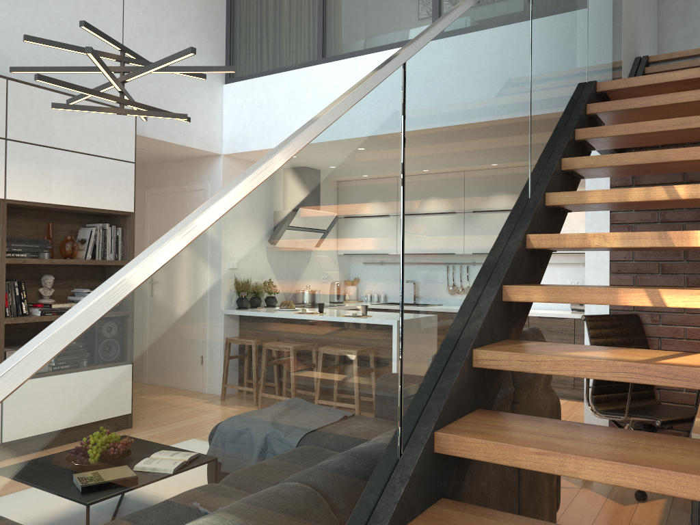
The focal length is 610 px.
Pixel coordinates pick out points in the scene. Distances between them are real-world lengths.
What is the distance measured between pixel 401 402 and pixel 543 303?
5.65 meters

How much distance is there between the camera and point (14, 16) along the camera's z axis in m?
4.31

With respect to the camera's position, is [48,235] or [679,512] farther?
[48,235]

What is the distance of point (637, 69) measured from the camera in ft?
16.2

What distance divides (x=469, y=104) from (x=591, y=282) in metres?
2.79

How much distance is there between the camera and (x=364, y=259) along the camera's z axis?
128 centimetres

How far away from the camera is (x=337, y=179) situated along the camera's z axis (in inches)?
46.9

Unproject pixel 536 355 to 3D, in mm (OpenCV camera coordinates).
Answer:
(490, 244, 1596)

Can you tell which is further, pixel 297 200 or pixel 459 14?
pixel 459 14

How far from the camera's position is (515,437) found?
1427 millimetres

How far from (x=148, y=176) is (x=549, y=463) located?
610 cm

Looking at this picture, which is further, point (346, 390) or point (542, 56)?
point (542, 56)

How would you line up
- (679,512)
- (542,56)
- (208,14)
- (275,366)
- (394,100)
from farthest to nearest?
1. (208,14)
2. (679,512)
3. (542,56)
4. (394,100)
5. (275,366)

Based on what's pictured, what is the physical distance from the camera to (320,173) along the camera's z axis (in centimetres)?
114

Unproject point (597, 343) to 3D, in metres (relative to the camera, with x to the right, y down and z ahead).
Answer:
(1.54, 0.50, 3.76)

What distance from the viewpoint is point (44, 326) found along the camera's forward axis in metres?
4.48

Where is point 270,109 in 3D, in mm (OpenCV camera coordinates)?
(-754, -1452, 5736)

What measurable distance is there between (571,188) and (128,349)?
2.35 meters

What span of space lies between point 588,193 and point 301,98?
376 centimetres

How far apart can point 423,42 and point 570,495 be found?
2.87 m

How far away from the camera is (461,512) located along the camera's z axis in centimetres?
142

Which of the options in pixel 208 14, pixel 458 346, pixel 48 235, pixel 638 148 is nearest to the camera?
pixel 458 346

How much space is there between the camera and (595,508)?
10.6ft
